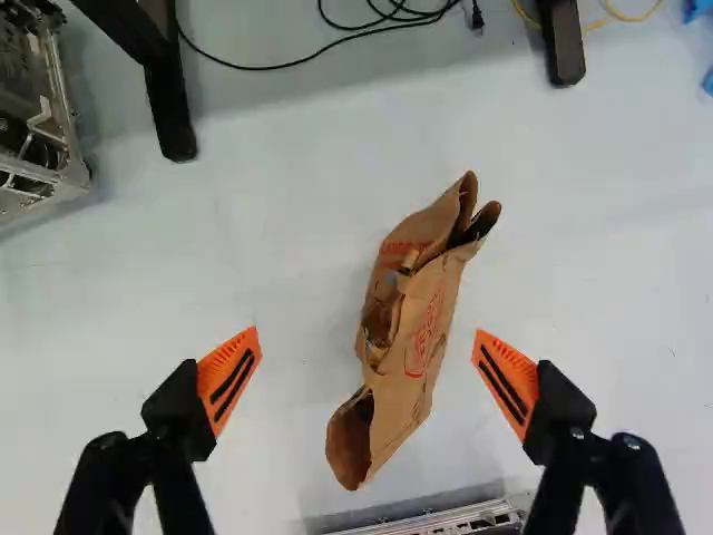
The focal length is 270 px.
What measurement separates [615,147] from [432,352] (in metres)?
0.65

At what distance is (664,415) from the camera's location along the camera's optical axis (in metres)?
0.61

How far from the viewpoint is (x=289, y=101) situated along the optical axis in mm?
613

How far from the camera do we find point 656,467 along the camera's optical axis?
90mm

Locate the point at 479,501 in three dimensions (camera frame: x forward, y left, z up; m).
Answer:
(0.615, -0.266, -0.527)

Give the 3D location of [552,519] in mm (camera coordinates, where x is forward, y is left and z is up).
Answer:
(76, -55, -72)

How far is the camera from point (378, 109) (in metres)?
0.61

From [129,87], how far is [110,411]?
781mm

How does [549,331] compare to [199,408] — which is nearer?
[199,408]

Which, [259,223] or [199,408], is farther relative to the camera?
[259,223]

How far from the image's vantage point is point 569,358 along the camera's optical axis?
612 millimetres

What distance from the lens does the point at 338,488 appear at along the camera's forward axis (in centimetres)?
62.2

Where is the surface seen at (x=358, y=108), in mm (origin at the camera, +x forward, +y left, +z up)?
(612, 20, 390)

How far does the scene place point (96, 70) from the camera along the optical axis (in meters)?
0.61

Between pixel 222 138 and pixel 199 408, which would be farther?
pixel 222 138

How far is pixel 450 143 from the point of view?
24.08 inches

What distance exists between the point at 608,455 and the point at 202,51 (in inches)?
36.56

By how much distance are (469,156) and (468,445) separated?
2.201 ft

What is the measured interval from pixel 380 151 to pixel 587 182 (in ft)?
1.60

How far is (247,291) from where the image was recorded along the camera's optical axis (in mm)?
617

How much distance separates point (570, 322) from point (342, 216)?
1.918 feet
